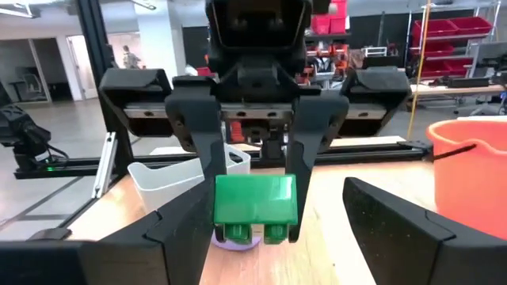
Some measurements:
What's the distance to the green block near (256, 200) from the camera position? (in cm) Roughly is fine. Tell me briefly.
Answer:
Depth: 10 cm.
